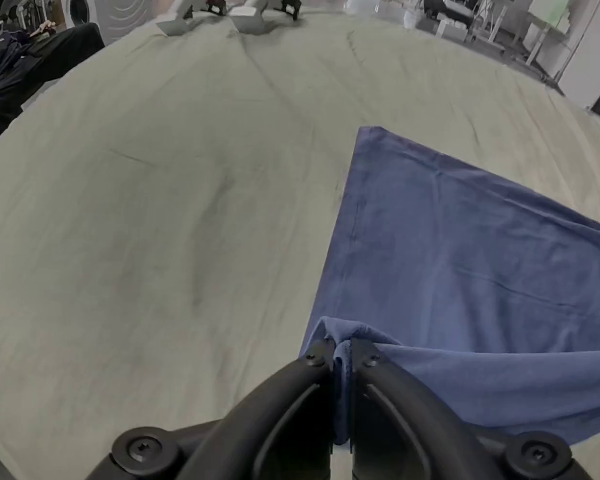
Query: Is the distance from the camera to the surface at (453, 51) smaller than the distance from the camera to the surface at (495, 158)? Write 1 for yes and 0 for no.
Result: 0
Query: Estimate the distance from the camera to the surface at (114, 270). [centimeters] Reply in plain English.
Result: It's 21.1 cm away.
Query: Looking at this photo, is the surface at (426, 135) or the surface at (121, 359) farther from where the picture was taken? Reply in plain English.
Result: The surface at (426, 135), by depth.
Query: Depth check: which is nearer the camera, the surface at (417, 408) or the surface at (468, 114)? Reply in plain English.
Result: The surface at (417, 408) is closest.
